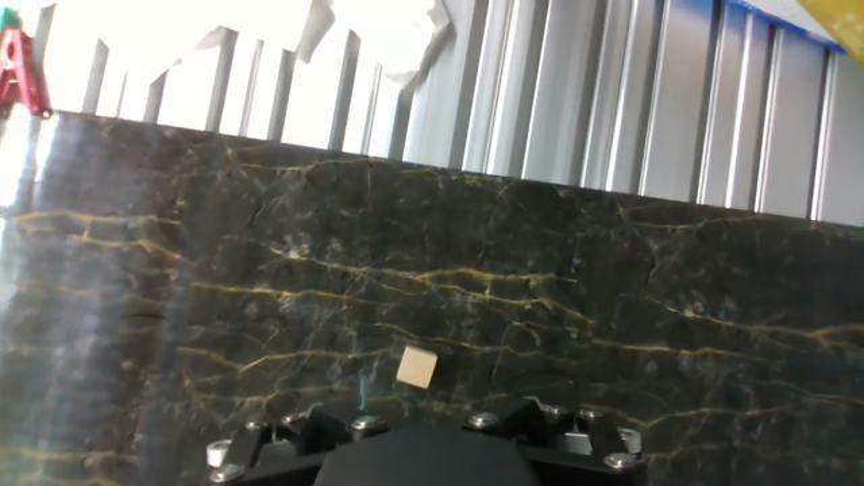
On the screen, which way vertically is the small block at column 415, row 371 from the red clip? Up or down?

down

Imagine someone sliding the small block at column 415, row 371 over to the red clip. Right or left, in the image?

left

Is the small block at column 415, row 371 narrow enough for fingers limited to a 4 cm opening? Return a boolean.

True

